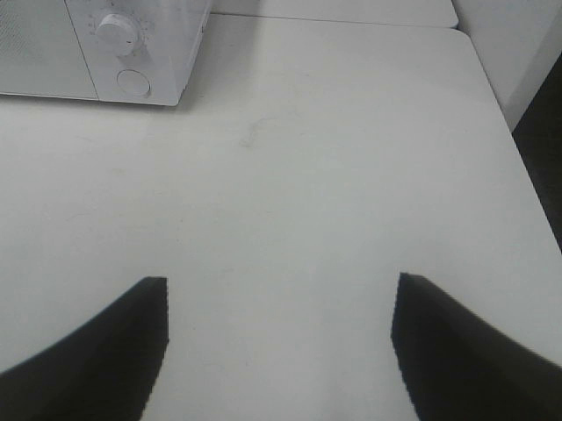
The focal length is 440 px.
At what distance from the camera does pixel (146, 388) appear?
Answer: 4.1 inches.
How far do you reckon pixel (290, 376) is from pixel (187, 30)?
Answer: 15.8 inches.
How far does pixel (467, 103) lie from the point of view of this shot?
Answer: 22.5 inches.
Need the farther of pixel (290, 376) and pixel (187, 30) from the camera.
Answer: Pixel (187, 30).
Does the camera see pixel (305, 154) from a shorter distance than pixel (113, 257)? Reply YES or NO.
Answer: NO.
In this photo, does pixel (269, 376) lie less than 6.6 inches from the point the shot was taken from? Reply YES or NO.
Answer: NO.
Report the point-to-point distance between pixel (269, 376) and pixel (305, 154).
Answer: 9.6 inches.
